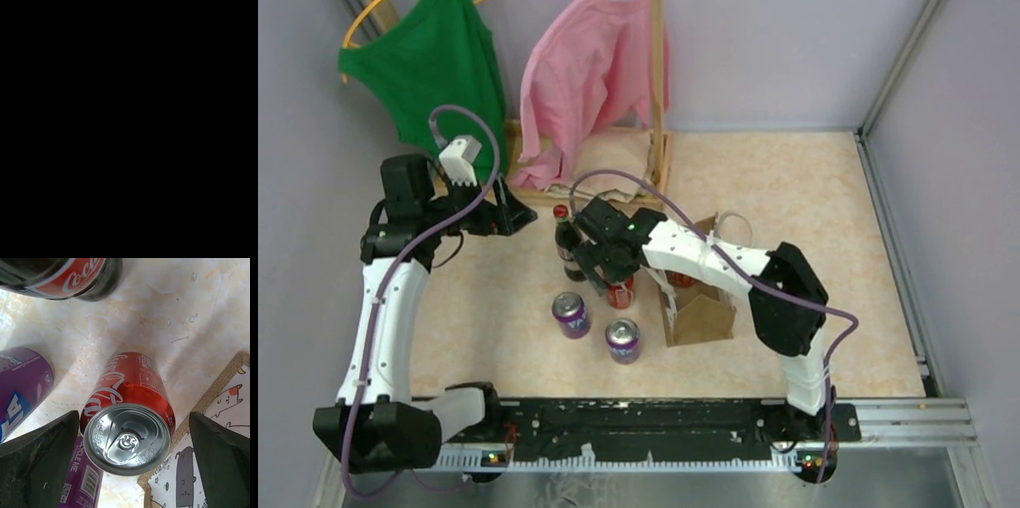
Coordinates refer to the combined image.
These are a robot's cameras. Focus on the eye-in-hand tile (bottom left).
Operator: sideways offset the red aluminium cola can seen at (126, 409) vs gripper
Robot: Left: 0.4 centimetres
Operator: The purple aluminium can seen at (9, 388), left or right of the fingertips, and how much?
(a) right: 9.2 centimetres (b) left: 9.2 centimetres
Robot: b
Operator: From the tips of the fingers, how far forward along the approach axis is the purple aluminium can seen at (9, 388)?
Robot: 1.3 centimetres
